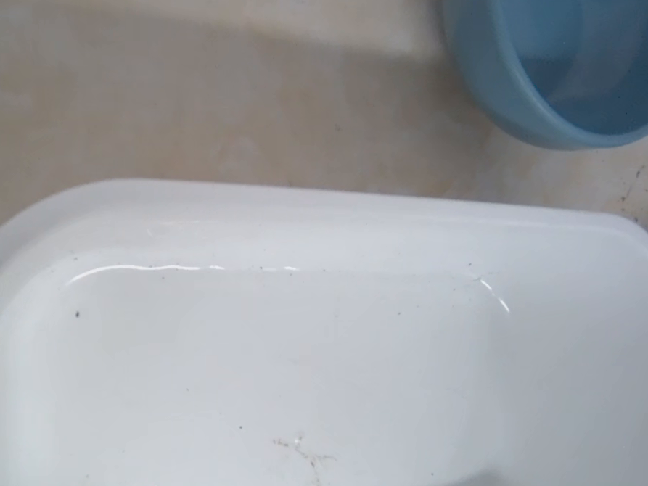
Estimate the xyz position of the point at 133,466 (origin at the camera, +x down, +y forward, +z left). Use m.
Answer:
(0.077, 0.161, 0.069)

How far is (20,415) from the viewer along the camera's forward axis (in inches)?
5.55

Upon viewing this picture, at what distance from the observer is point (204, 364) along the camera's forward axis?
17.6 centimetres

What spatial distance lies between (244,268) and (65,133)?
0.253ft

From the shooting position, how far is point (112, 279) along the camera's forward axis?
0.159m

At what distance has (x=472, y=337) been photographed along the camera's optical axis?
24.2 cm

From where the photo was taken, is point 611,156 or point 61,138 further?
point 611,156

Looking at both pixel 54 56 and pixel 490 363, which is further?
pixel 490 363

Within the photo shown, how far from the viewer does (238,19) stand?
7.39 inches

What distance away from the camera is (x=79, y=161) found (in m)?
0.157

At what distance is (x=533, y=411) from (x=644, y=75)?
135mm

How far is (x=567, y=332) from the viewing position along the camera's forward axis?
0.220 meters

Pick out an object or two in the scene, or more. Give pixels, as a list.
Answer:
- storage box [326,217]

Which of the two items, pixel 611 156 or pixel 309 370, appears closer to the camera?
pixel 309 370

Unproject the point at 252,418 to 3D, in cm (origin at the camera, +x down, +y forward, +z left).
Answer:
(6.5, 18.5, 2.8)

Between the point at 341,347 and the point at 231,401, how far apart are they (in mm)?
51

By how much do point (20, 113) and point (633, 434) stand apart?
23.7 centimetres

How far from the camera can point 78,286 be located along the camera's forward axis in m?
0.153
